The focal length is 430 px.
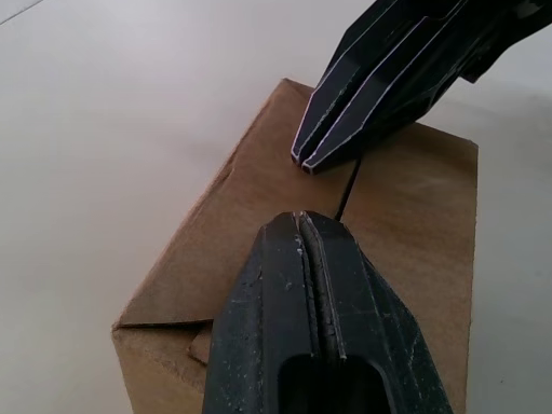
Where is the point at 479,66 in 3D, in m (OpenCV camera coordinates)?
(0.068, -0.047, 0.142)

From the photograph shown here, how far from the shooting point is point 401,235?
0.11 metres

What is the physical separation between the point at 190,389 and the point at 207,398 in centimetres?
3.2

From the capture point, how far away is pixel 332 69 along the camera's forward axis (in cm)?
12.3

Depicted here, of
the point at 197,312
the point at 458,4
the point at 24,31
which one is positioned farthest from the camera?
the point at 24,31

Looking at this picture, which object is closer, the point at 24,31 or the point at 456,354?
the point at 456,354

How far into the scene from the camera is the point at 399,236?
0.11m

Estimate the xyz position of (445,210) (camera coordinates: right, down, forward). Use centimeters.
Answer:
(4.7, 0.1, 12.1)

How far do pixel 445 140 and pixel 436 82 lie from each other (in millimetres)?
23

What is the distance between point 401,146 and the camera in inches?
5.04

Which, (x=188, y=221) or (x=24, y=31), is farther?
(x=24, y=31)

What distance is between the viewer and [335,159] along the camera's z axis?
11.9cm

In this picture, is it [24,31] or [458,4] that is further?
[24,31]

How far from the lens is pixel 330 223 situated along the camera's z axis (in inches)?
3.46

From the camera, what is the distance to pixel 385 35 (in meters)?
0.12

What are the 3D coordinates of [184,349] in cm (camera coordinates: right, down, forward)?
(-1.9, 2.9, 8.6)

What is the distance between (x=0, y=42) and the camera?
26.0 centimetres

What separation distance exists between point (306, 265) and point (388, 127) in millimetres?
62

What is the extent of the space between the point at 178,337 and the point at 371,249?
0.05 m

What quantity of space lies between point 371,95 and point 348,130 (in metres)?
0.01

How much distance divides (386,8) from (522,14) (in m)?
0.04

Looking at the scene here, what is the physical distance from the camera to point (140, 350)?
85 millimetres

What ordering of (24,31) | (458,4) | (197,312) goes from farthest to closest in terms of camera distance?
1. (24,31)
2. (458,4)
3. (197,312)
